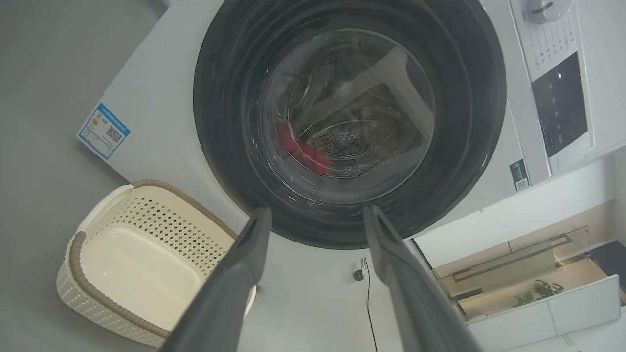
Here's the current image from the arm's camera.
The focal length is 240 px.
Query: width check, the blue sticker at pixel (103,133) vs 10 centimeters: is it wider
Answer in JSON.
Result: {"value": false}
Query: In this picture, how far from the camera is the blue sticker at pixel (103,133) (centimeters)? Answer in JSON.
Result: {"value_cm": 40.7}
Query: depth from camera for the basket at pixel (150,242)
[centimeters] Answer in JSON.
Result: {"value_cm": 46.7}
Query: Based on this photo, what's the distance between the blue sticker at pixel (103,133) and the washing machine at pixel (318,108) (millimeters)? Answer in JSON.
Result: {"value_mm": 383}
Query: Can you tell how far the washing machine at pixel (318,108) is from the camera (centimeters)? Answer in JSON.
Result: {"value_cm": 40.6}
